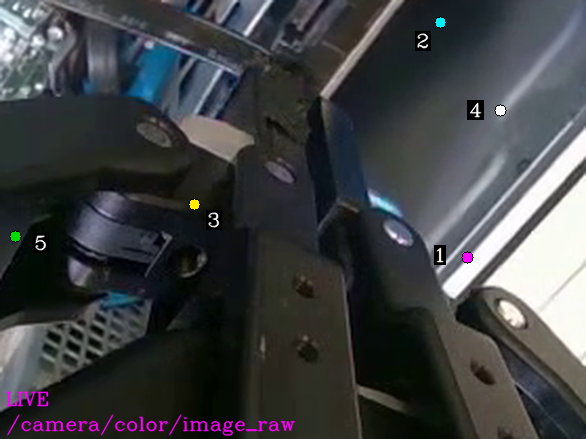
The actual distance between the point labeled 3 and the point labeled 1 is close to 0.099 m.
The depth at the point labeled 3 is 0.109 m.
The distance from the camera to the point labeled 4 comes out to 0.217 m.
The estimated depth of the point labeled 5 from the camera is 0.094 m.
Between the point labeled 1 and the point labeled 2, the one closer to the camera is the point labeled 1.
